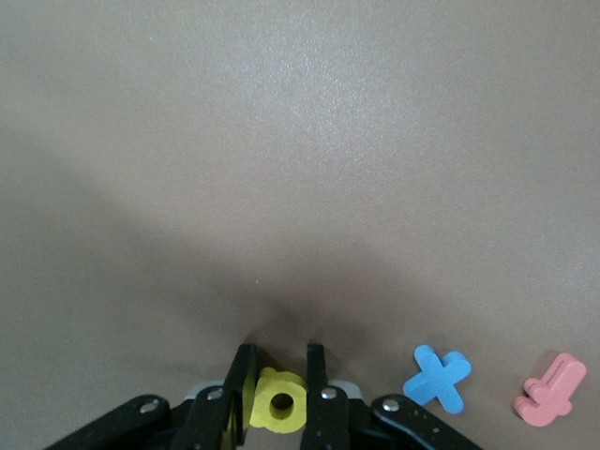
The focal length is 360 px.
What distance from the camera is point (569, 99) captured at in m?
0.144

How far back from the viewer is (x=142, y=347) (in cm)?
15.8

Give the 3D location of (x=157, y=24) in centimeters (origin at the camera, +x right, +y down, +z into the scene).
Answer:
(-5.8, -8.1, 14.3)

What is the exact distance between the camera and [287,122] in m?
0.147

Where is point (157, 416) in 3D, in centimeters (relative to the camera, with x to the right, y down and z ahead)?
(-4.3, 5.5, 10.6)

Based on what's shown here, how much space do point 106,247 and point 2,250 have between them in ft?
0.147

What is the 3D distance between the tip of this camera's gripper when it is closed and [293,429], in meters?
0.027

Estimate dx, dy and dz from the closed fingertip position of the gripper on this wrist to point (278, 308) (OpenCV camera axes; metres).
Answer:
(0.000, -0.028, -0.009)

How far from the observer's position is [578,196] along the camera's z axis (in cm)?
14.8

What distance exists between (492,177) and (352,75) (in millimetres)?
71

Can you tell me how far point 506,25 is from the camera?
0.464 feet

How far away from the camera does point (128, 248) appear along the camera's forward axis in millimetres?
153

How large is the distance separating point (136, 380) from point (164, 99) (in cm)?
12.1

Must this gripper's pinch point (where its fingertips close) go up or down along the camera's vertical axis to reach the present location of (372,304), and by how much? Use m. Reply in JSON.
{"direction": "up", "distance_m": 0.030}

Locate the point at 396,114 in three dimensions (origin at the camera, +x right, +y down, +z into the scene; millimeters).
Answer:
(37, -46, 146)

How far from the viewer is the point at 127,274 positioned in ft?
0.507

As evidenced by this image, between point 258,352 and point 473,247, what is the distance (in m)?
0.102

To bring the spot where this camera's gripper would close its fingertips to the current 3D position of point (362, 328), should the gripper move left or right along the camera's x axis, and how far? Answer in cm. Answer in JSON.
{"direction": "right", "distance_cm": 3.6}

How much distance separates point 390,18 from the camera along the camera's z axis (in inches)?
5.59

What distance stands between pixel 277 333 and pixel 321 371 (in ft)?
0.095

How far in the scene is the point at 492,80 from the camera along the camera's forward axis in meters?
0.144

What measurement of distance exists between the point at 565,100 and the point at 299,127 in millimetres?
107
